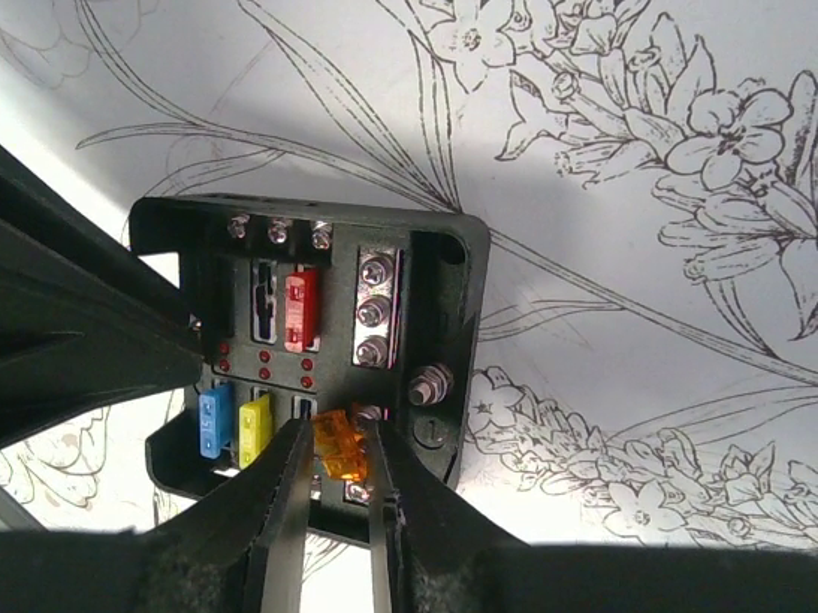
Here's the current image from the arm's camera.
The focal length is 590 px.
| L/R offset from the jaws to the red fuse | 0.5 cm left |
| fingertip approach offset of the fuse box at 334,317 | 2.0 cm |
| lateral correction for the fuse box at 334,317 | 0.3 cm right |
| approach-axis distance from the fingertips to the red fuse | 2.4 cm |
